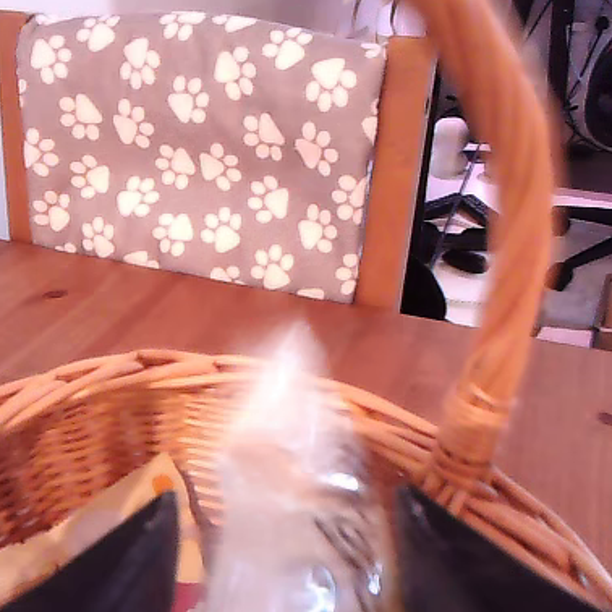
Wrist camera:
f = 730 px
What's the paw-print chair's width in cm? Just the number.

17.6

How far is the woven basket @ (23, 459) to the paw-print chair @ (201, 151) in cm? Just the number.

33.4

